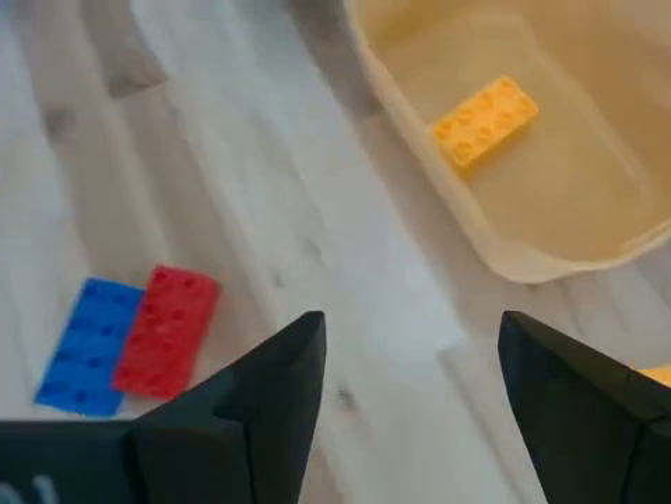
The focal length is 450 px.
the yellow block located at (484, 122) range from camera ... 25.8 cm
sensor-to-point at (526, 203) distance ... 26.0 cm
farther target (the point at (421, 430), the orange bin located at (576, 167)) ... the orange bin located at (576, 167)
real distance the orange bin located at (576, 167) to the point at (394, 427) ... 18.7 cm
